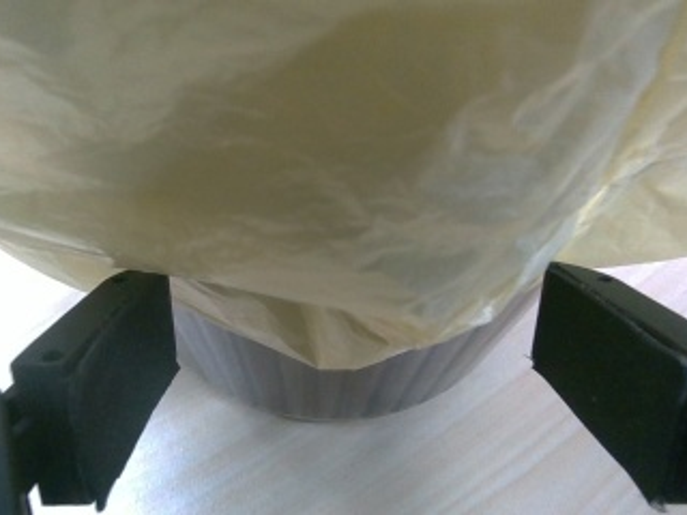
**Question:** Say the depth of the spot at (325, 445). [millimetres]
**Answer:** 173

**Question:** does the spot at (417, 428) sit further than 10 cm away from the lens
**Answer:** Yes.

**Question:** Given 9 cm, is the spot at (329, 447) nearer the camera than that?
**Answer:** No.

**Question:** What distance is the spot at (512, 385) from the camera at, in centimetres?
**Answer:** 19.3

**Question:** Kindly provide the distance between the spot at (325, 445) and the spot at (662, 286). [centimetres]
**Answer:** 17.5

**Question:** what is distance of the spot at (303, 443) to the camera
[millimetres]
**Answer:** 173

